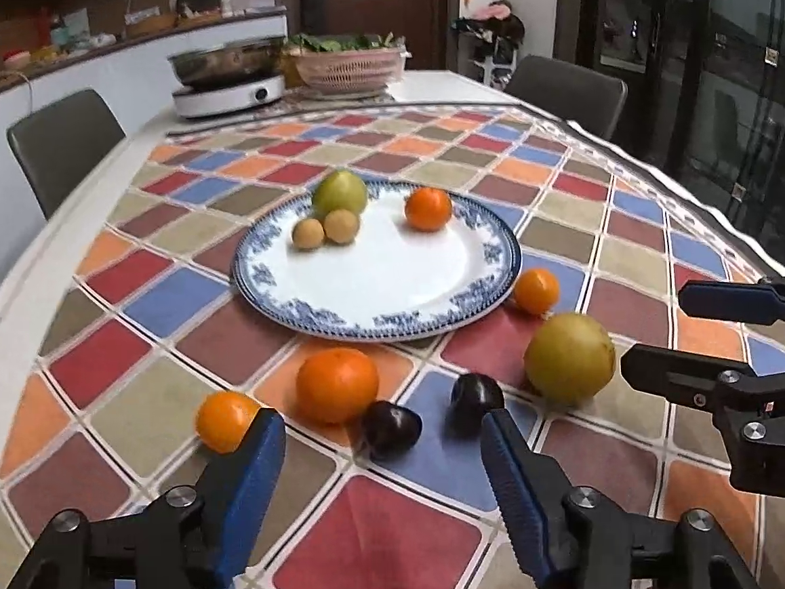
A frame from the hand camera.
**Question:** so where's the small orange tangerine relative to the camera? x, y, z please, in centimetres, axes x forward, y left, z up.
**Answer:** (33.6, -3.8, 8.5)

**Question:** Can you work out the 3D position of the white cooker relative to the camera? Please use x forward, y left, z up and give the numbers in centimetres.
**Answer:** (69.9, 29.8, 41.2)

